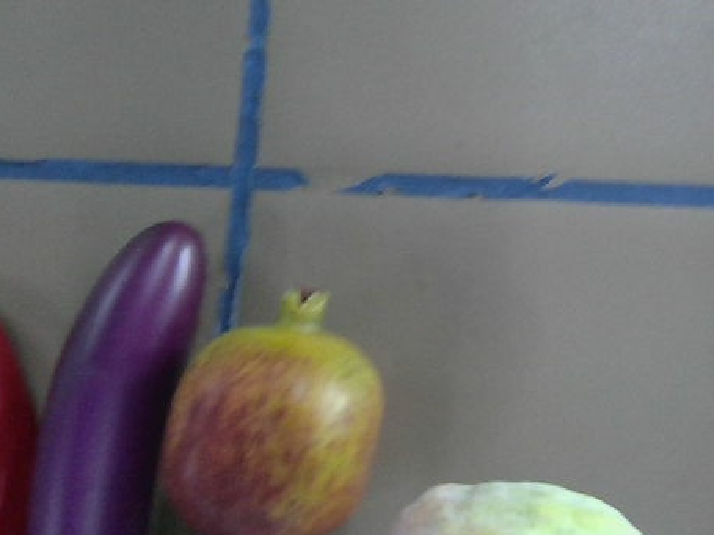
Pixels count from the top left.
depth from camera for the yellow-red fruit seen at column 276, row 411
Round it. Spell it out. twenty-three centimetres
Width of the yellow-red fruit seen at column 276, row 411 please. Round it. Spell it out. eight centimetres
